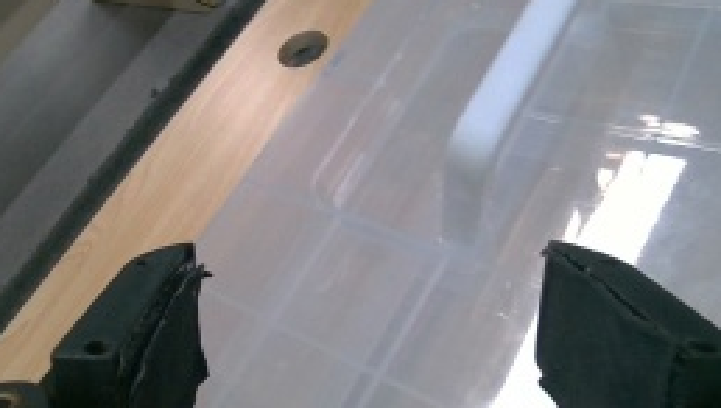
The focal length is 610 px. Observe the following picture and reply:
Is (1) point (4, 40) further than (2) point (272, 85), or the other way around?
(1) point (4, 40)

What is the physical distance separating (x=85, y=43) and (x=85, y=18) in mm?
146

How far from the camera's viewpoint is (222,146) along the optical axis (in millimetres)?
526

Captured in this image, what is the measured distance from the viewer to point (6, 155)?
164.5 cm

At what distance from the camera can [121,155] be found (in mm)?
1505

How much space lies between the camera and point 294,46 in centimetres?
58.0

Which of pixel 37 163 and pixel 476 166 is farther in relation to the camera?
pixel 37 163

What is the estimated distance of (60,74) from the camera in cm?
181.4

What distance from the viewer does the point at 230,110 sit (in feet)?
1.807

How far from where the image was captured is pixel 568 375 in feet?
0.316

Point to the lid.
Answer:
(607,138)

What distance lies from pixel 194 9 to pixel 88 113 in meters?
0.431

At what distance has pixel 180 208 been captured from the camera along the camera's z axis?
19.53 inches

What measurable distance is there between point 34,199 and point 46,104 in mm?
376

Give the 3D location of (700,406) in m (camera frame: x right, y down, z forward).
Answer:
(0.039, 0.023, 0.071)

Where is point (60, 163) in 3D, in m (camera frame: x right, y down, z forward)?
(-0.797, -0.108, 1.557)

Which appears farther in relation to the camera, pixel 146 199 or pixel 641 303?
pixel 146 199

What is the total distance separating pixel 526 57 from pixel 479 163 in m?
0.033
